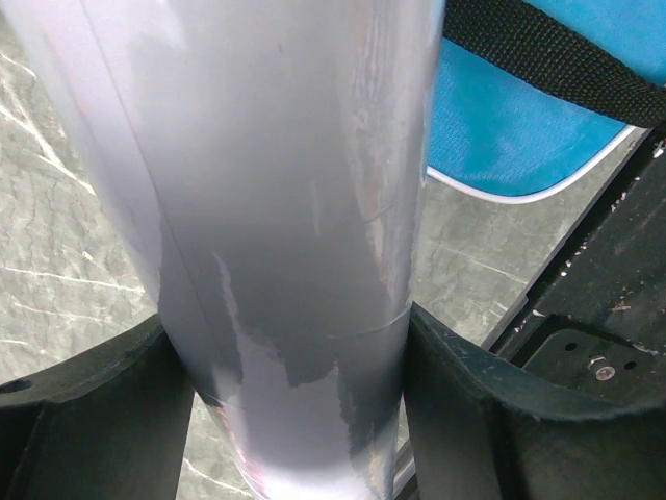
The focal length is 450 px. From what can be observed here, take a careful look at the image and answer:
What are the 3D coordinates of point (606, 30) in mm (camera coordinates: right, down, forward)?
(88, -71, 146)

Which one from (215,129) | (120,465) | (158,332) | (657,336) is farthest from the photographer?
(657,336)

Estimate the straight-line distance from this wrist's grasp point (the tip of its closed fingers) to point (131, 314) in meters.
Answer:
0.12

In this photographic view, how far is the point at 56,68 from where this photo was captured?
0.06m

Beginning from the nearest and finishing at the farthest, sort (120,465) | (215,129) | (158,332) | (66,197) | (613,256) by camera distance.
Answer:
(215,129) < (120,465) < (158,332) < (66,197) < (613,256)

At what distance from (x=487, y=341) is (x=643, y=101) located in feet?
0.44

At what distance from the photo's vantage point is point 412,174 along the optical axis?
8.0cm

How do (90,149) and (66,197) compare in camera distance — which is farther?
(66,197)

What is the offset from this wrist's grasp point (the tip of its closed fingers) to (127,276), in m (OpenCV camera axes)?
(-0.087, -0.006, 0.059)

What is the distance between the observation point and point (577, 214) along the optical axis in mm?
204

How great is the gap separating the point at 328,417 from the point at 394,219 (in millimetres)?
56

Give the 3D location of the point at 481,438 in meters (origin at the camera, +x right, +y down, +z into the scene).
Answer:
(0.024, 0.030, 0.072)

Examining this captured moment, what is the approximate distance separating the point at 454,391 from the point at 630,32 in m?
0.14

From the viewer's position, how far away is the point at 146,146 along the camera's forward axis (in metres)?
0.06

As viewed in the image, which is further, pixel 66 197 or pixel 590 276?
pixel 590 276

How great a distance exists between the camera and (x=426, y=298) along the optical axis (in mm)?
225

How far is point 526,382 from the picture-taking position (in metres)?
0.08

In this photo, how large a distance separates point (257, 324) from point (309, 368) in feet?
0.06

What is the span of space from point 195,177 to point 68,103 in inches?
0.86

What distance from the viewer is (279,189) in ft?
0.22

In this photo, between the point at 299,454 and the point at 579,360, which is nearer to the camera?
the point at 299,454

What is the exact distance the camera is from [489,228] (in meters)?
0.21

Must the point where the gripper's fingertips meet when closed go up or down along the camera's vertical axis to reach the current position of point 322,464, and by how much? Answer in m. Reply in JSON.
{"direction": "down", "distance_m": 0.041}

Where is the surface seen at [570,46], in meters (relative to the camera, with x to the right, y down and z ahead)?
(0.075, -0.064, 0.143)

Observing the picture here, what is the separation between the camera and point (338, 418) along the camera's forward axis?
11.1cm

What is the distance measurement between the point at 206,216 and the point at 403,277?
0.146ft

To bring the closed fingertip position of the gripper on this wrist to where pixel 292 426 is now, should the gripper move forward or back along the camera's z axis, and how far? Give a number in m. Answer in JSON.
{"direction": "back", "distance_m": 0.038}
